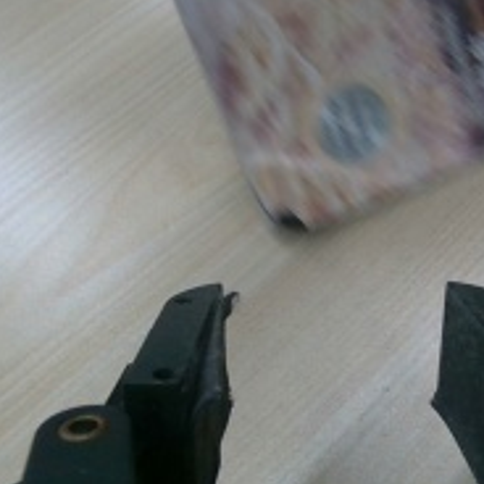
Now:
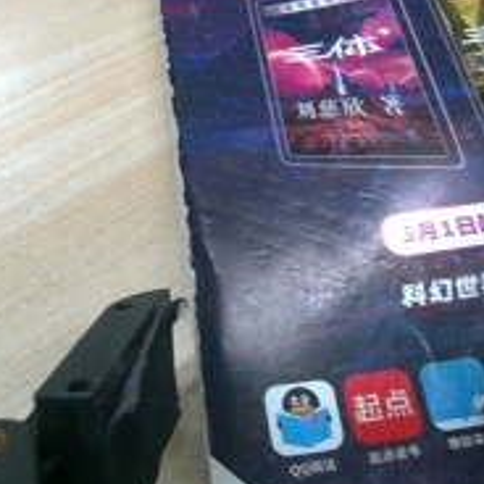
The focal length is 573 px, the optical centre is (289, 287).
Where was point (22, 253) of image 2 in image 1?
hidden
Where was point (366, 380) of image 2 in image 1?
moved
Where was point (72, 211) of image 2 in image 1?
hidden
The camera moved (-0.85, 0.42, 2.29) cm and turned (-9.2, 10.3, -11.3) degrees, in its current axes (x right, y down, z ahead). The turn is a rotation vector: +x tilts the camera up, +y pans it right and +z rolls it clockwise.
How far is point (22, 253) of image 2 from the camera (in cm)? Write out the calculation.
In image 1: hidden, so can't triangulate
Estimated depth ≈ 12.4 cm
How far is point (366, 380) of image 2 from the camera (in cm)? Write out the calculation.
In image 1: it moved, so can't triangulate
Estimated depth ≈ 10.5 cm
